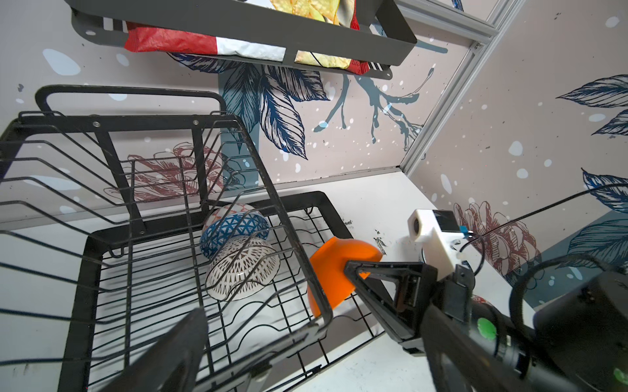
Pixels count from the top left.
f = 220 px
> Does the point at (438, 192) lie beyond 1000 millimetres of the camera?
No.
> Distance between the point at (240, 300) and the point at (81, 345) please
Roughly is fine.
Approx. 184 millimetres.
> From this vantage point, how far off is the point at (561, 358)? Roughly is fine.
Approx. 158 millimetres.
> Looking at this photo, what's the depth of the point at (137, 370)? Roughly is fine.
Approx. 63 millimetres.
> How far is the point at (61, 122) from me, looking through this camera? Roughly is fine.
Approx. 220 millimetres.
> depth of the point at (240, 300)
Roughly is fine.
Approx. 359 millimetres.
